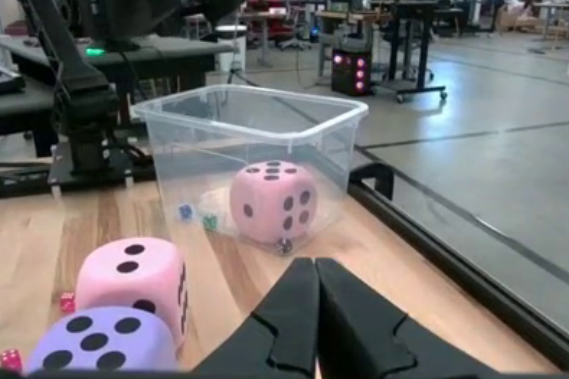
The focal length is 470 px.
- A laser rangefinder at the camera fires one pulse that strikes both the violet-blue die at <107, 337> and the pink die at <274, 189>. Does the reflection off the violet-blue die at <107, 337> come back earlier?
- Yes.
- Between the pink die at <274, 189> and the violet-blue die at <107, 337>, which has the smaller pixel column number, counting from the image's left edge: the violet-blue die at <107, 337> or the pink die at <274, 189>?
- The violet-blue die.
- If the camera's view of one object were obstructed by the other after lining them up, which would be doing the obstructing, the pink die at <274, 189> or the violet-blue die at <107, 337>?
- The violet-blue die.
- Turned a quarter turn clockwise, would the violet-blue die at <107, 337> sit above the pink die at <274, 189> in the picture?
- Yes.
